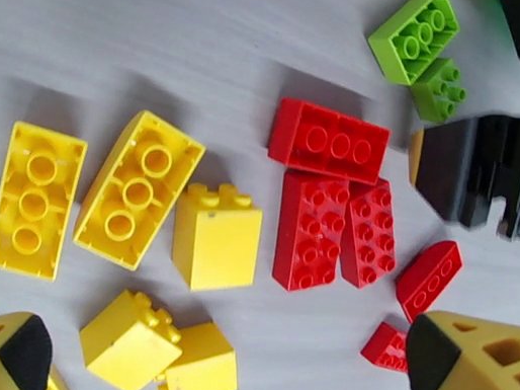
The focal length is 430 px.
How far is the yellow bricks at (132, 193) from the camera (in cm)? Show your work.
Actual size ≈ 6.5 cm
Edge pixels: (97, 254), (172, 126)
Size in the image = √((172 − 97)² + (254 − 126)²) = 148 px
Depth = focal length × actual size ÷ size in the image = 430 × 6.5 ÷ 148 = 18.9 cm
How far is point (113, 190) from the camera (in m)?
0.18
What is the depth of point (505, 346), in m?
0.07
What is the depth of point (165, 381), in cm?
19.3
